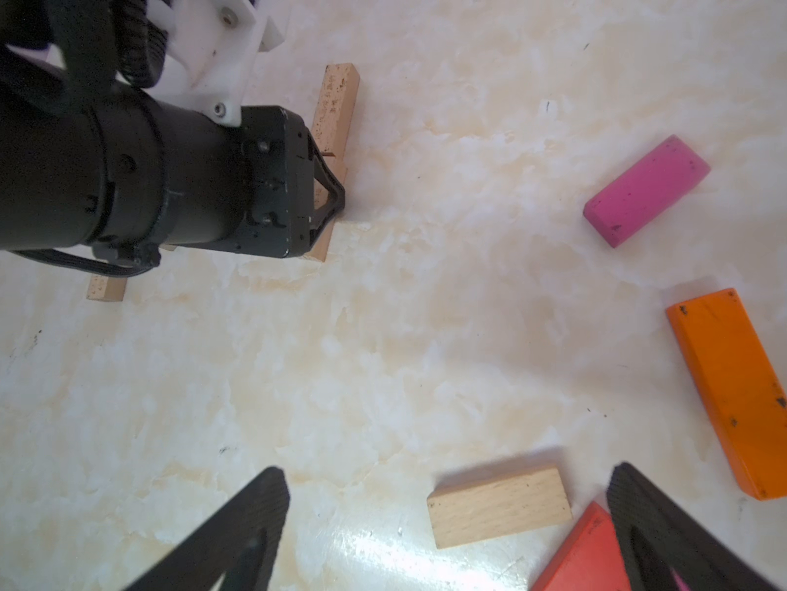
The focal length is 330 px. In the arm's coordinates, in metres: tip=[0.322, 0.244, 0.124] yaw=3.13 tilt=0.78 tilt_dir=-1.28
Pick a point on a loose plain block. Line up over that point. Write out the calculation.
Loose plain block: pixel (500, 506)
Where the gripper would land: (495, 438)
Error right in the picture ≈ 0.002 m
Error up in the picture ≈ -0.031 m
Picture right, in the arm's axes = (cos(yaw), sin(yaw)) = (cos(3.13), sin(3.13)) = (-1.000, 0.012)
Picture up, in the arm's axes = (-sin(yaw), cos(yaw)) = (-0.012, -1.000)
Move = error right × picture right + error up × picture up = 0.002 × (-1.000, 0.012) + (-0.031) × (-0.012, -1.000) = (-0.002, 0.031) m
Goal = tip + move = (0.322, 0.244) + (-0.002, 0.031) = (0.320, 0.275) m
Length of the move = √((-0.002)² + 0.031²) = 0.031 m
Lined up before moving (within 0.02 m)? 0.031 ≥ 0.02, so no
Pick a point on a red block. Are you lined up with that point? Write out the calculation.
Red block: pixel (581, 553)
Where the gripper would land: (495, 438)
Error right in the picture ≈ 0.043 m
Error up in the picture ≈ -0.048 m
Picture right, in the arm's axes = (cos(yaw), sin(yaw)) = (cos(3.13), sin(3.13)) = (-1.000, 0.012)
Picture up, in the arm's axes = (-sin(yaw), cos(yaw)) = (-0.012, -1.000)
Move = error right × picture right + error up × picture up = 0.043 × (-1.000, 0.012) + (-0.048) × (-0.012, -1.000) = (-0.042, 0.049) m
Goal = tip + move = (0.322, 0.244) + (-0.042, 0.049) = (0.280, 0.293) m
Length of the move = √((-0.042)² + 0.049²) = 0.065 m
Lined up (within 0.02 m)? 0.065 ≥ 0.02, so no
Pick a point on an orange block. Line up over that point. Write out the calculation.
Orange block: pixel (744, 394)
Where the gripper would land: (495, 438)
Error right in the picture ≈ 0.123 m
Error up in the picture ≈ 0.024 m
Picture right, in the arm's axes = (cos(yaw), sin(yaw)) = (cos(3.13), sin(3.13)) = (-1.000, 0.012)
Picture up, in the arm's axes = (-sin(yaw), cos(yaw)) = (-0.012, -1.000)
Move = error right × picture right + error up × picture up = 0.123 × (-1.000, 0.012) + 0.024 × (-0.012, -1.000) = (-0.123, -0.023) m
Goal = tip + move = (0.322, 0.244) + (-0.123, -0.023) = (0.199, 0.221) m
Length of the move = √((-0.123)² + (-0.023)²) = 0.125 m
Lined up before moving (within 0.02 m)? 0.125 ≥ 0.02, so no
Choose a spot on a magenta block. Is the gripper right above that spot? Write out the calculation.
Magenta block: pixel (645, 188)
Where the gripper would land: (495, 438)
Error right in the picture ≈ 0.092 m
Error up in the picture ≈ 0.129 m
Picture right, in the arm's axes = (cos(yaw), sin(yaw)) = (cos(3.13), sin(3.13)) = (-1.000, 0.012)
Picture up, in the arm's axes = (-sin(yaw), cos(yaw)) = (-0.012, -1.000)
Move = error right × picture right + error up × picture up = 0.092 × (-1.000, 0.012) + 0.129 × (-0.012, -1.000) = (-0.094, -0.128) m
Goal = tip + move = (0.322, 0.244) + (-0.094, -0.128) = (0.228, 0.116) m
Length of the move = √((-0.094)² + (-0.128)²) = 0.159 m
Lined up (within 0.02 m)? 0.159 ≥ 0.02, so no
